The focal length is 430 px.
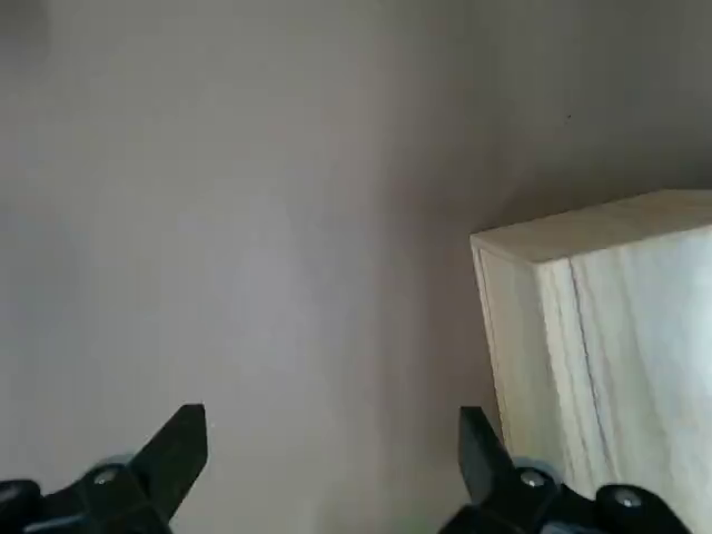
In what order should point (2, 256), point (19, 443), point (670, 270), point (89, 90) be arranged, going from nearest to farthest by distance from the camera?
point (670, 270), point (89, 90), point (2, 256), point (19, 443)

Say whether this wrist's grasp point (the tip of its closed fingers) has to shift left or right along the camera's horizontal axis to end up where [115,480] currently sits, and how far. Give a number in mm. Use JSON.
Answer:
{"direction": "left", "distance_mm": 47}

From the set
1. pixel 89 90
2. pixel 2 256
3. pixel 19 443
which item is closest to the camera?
pixel 89 90

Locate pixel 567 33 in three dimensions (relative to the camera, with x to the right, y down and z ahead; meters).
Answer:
(0.249, -0.284, 0.508)

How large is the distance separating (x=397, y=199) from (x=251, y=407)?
34.7 cm

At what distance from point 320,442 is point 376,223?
318 mm

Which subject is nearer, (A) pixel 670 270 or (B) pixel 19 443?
(A) pixel 670 270

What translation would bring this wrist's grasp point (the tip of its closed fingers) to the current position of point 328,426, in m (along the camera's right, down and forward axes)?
(-0.033, 0.165, 0.449)

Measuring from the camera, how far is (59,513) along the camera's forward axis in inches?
3.69

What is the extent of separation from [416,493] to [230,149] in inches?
21.31

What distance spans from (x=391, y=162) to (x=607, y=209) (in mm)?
263

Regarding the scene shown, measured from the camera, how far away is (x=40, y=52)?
509 millimetres

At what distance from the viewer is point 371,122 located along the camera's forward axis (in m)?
0.527

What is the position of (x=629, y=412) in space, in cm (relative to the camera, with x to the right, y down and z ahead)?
(23.6, 12.1, 37.3)

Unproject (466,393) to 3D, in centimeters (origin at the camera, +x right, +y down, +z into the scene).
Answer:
(15.1, 16.7, 59.8)

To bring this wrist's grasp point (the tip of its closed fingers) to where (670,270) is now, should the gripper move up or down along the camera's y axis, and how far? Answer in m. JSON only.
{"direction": "up", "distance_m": 0.053}

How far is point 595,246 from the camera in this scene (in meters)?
0.361

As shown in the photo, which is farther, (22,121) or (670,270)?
(22,121)

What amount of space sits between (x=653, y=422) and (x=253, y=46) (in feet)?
1.871

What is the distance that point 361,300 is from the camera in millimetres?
571

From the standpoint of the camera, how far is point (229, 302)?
570mm

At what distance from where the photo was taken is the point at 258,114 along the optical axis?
1.719 ft

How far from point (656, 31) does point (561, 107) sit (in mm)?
135

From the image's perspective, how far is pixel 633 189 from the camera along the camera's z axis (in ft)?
1.788

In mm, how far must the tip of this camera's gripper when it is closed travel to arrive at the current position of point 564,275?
270

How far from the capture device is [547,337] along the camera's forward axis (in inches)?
14.30

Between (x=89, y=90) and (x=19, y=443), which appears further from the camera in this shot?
(x=19, y=443)
